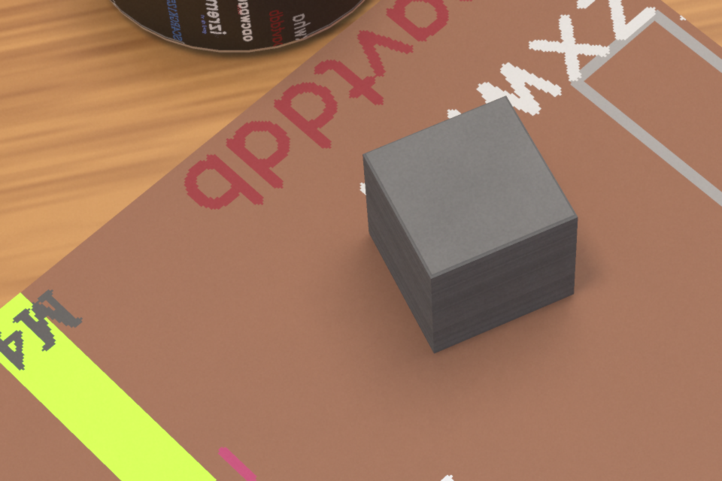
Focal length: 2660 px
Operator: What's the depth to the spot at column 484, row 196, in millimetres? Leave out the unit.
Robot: 623
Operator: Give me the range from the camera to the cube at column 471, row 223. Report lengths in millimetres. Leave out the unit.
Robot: 620
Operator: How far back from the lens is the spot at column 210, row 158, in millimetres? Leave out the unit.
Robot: 677
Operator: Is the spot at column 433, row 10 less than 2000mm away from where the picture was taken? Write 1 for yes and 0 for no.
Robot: 1
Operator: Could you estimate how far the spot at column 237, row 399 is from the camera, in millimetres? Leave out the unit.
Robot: 642
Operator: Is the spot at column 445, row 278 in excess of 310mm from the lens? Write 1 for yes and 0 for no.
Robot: 1
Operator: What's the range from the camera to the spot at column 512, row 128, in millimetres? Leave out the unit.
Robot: 633
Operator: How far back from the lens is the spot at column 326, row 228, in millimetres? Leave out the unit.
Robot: 665
